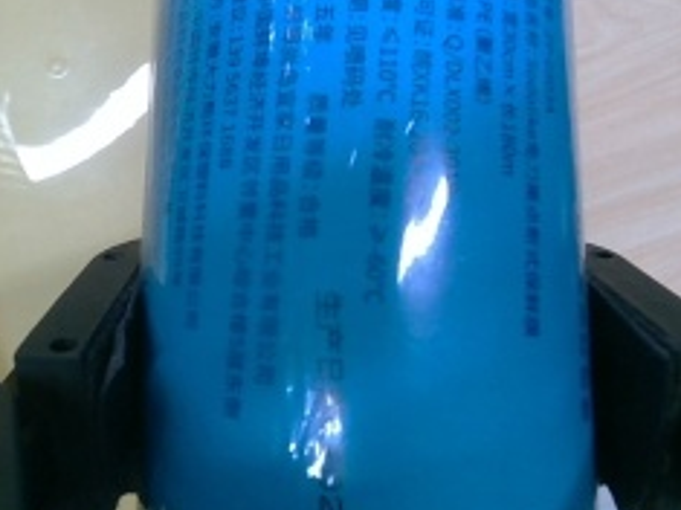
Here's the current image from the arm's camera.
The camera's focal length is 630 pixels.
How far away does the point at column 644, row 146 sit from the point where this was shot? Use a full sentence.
By my estimate, the point at column 644, row 146 is 38.8 cm from the camera.
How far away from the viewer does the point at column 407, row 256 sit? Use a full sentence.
The point at column 407, row 256 appears at a camera distance of 6.7 cm.
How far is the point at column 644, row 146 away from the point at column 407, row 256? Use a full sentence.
The segment joining the point at column 644, row 146 and the point at column 407, row 256 has a length of 37.1 cm.
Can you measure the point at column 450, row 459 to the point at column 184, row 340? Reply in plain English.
Straight-line distance, the point at column 450, row 459 to the point at column 184, row 340: 3.1 cm.
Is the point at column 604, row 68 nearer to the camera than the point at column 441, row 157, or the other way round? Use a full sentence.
Looking at the point at column 441, row 157 and the point at column 604, row 68, the camera sits closer to the point at column 441, row 157.
